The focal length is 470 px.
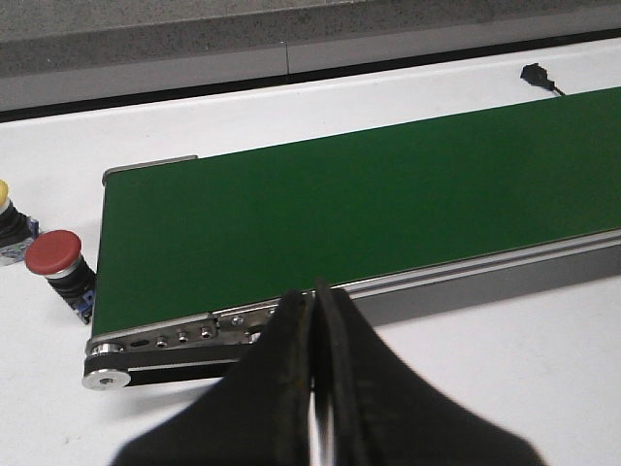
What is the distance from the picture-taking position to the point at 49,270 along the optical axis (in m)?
0.334

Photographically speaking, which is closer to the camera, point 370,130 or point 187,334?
point 187,334

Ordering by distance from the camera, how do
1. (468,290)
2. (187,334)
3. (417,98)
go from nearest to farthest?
(187,334) < (468,290) < (417,98)

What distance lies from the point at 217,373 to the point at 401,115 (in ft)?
1.146

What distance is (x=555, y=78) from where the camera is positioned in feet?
1.881

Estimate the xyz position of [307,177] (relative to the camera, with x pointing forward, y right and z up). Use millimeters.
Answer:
(389, -4, 28)

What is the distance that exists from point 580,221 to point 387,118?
0.245m

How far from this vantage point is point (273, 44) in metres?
0.544

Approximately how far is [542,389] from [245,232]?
0.240 metres

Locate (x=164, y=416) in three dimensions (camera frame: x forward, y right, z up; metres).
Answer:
(0.338, -0.103, -0.145)

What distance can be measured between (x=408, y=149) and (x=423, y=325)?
0.145 metres

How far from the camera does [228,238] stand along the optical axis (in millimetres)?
351

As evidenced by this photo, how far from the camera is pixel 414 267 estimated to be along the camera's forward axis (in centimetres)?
32.9

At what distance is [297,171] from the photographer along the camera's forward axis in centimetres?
39.4

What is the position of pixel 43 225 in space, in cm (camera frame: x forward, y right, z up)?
(45.6, -25.5, -1.3)

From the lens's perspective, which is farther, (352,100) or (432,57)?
(432,57)

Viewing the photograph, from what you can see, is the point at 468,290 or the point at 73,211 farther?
the point at 73,211

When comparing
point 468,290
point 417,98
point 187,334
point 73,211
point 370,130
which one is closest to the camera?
point 187,334

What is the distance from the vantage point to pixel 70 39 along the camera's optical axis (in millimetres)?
496

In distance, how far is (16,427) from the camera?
0.335 m

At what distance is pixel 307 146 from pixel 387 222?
10.6cm

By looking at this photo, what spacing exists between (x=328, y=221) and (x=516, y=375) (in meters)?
0.176

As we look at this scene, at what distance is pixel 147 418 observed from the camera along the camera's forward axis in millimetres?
337
